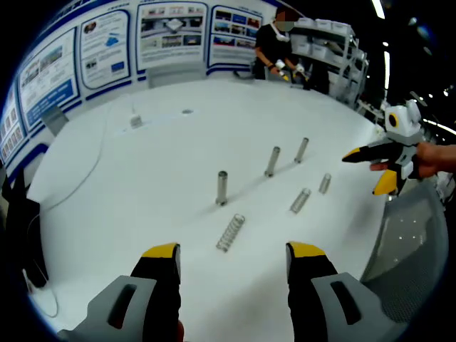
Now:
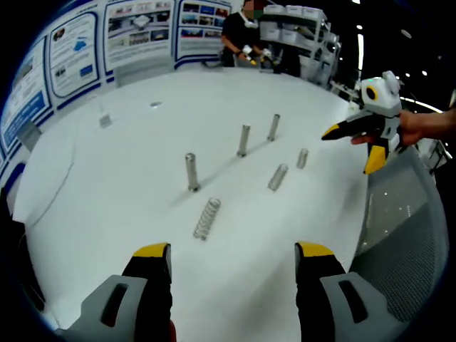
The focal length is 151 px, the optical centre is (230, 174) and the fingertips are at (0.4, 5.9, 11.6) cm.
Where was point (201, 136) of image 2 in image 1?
[231, 151]
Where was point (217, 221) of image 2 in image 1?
[240, 236]
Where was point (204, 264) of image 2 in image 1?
[222, 273]
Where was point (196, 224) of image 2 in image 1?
[220, 237]
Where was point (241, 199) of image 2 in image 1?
[264, 217]
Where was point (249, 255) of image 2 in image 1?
[264, 270]
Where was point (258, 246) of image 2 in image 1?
[273, 263]
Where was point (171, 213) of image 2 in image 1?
[197, 223]
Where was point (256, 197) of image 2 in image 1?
[277, 217]
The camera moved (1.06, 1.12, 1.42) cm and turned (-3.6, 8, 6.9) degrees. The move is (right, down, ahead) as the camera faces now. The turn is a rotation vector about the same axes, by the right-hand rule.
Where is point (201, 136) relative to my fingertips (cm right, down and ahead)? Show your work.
In image 1: (231, 151)
Lens distortion: small
Corrected for the turn = (231, 151) rotated by (3.6, -8, -6.9) degrees = (206, 142)
Shift in y = 142 - 136 = 6 px, too small to triangulate
Estimated depth ≈ 29.1 cm
Right of the camera ≈ -5.8 cm
Down from the camera ≈ -7.6 cm
From the fingertips = (right, down, depth) - fingertips = (-5.8, -7.6, 29.1) - (0.4, 5.9, 11.6) = (-6.2, -13.5, 17.5) cm
Is that point where the fingertips would close? no
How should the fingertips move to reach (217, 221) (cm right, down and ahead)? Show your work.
In image 1: (240, 236)
Lens distortion: small
Corrected for the turn = (240, 236) rotated by (3.6, -8, -6.9) degrees = (226, 225)
Shift in x = 226 - 217 = 9 px, too small to triangulate
Estimated depth ≈ 17.4 cm
Right of the camera ≈ -1.5 cm
Down from the camera ≈ 5.7 cm
From the fingertips = (right, down, depth) - fingertips = (-1.5, 5.7, 17.4) - (0.4, 5.9, 11.6) = (-1.9, -0.2, 5.8) cm
Is that point where the fingertips would close? no
